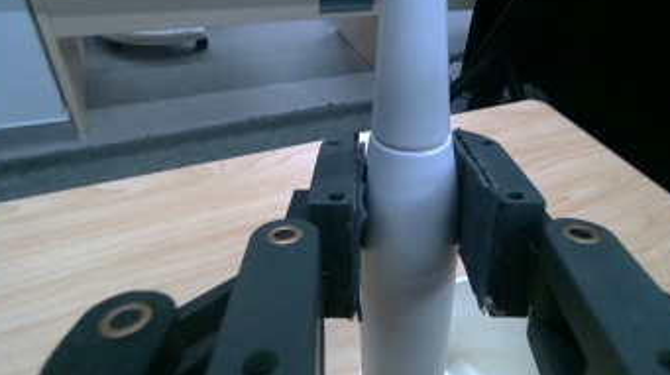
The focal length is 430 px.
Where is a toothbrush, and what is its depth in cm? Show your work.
Position in the image: (409, 256)
Opposite edges: (370, 143), (450, 143)
Apparent size = 450 - 370 = 80 px
Real size: about 1.7 cm
Depth = focal length * real size / apparent size = 430 * 1.7 / 80 = 9.1 cm
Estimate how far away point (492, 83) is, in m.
1.508
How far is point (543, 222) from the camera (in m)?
0.075
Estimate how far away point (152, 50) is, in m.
1.844
